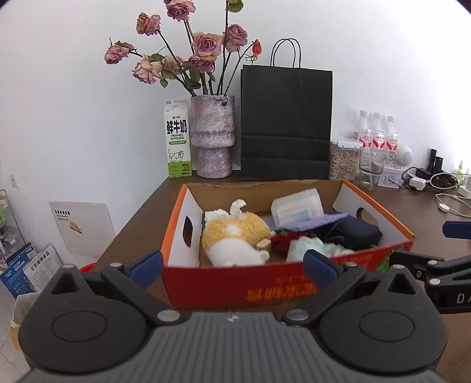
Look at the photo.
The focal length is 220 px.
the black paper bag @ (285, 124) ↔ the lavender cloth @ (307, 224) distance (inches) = 14.7
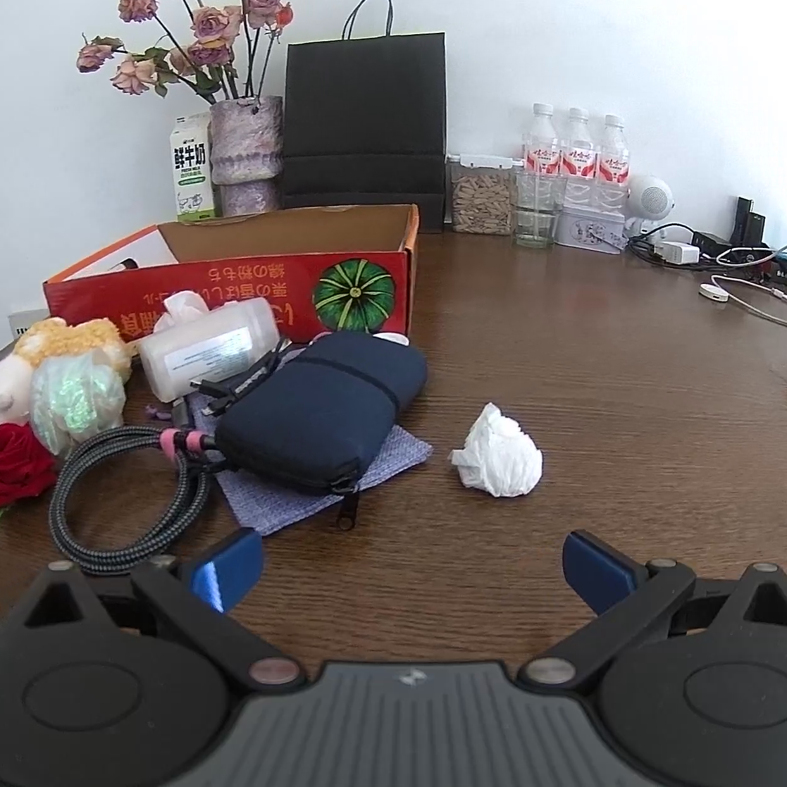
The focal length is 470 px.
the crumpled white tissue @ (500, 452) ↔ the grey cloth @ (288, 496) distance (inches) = 3.8
